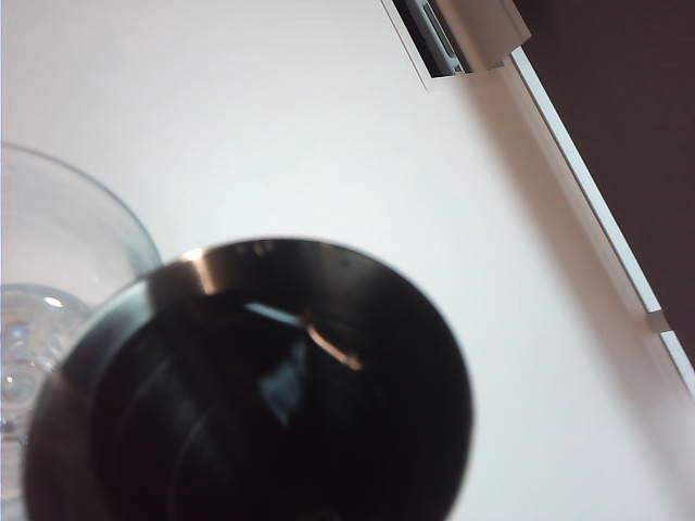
- The spot at pixel (457, 325) and the spot at pixel (559, 135): which one is nearer to the camera?
- the spot at pixel (457, 325)
- Which is closer: the spot at pixel (632, 473), the spot at pixel (64, 190)?
- the spot at pixel (64, 190)
- what depth is the spot at pixel (92, 185) at
- 29.1 cm
- If I'm looking through this camera, how far away is the spot at pixel (267, 119)?
- 36.9 cm
- How far apart, point to point, are the spot at pixel (457, 325) and the spot at pixel (92, 185)?
- 27.5 cm
- the camera and the spot at pixel (100, 110) less than 20 cm apart?
- no
